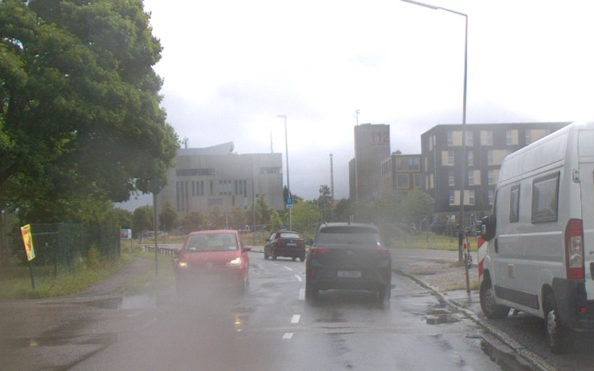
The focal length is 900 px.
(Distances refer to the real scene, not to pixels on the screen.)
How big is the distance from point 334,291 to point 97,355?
7164mm

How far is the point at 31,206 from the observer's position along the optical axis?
5087 cm

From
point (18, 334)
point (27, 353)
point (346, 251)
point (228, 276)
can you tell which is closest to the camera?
point (27, 353)

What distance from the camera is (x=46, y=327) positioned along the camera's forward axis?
49.9 ft

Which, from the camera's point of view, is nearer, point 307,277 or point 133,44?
point 307,277

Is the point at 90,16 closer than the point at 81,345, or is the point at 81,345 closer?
the point at 81,345

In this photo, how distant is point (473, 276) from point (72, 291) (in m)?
10.6

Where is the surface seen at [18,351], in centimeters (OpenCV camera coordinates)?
(-357, 204, 1188)

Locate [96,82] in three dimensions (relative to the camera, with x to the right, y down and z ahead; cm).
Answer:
(-705, -344, 3284)

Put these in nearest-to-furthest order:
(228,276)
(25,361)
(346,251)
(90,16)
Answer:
(25,361) → (346,251) → (228,276) → (90,16)

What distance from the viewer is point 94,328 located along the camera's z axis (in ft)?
49.1

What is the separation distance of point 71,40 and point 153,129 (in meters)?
4.16

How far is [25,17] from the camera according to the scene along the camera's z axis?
3302 centimetres

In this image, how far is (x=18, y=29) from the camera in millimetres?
32791

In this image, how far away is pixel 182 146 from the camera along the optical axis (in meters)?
36.7

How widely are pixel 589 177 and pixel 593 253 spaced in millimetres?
754

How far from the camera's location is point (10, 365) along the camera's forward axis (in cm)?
1084

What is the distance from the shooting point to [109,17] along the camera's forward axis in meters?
34.3

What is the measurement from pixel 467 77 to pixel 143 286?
13481 millimetres

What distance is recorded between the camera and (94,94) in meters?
32.8

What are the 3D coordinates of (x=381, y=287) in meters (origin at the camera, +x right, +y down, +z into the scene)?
(1.65, 1.91, 17.65)

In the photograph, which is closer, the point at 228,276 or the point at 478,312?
the point at 478,312

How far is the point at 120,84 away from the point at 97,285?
9776mm
